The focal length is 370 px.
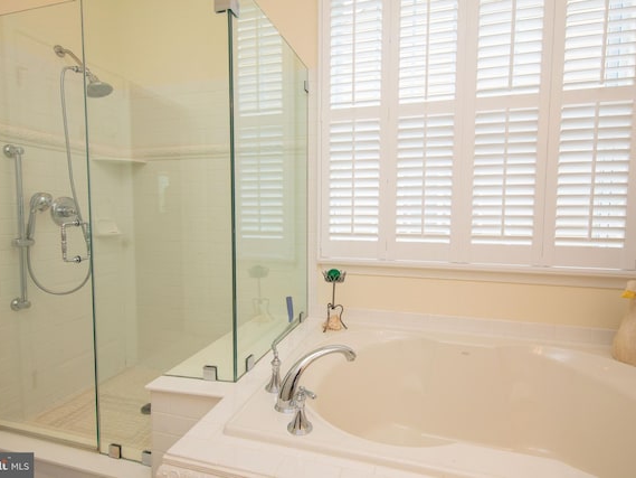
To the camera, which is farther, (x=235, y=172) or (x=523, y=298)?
(x=523, y=298)

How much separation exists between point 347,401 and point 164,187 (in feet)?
4.75

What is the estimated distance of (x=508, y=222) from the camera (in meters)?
1.73

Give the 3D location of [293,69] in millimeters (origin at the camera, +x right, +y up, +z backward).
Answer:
(-124, 840, -1829)

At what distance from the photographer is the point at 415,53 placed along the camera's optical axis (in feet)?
5.91

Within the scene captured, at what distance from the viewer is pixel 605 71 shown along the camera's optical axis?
1.59 metres

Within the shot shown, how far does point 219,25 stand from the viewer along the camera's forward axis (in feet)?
4.32

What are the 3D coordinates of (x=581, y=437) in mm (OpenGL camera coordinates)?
(1018, -764, -1432)

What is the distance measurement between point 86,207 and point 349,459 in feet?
6.08

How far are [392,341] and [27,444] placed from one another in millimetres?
1664

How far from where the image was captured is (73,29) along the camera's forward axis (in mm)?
1784

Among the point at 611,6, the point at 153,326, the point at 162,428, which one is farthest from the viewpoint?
the point at 153,326

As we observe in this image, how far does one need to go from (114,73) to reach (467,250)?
2.09m

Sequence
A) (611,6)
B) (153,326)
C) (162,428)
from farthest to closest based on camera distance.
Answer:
(153,326) > (611,6) > (162,428)

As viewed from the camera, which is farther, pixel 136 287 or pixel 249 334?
pixel 136 287

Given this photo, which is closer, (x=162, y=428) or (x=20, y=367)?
(x=162, y=428)

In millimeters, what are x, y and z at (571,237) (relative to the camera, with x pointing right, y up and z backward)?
(1140, 5, -1666)

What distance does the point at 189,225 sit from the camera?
1.93 m

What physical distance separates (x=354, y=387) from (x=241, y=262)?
0.74 m

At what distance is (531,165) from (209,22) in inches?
59.5

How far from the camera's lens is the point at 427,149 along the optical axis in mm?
1817

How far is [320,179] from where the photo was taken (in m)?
1.99

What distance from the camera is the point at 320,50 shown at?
1.93 meters
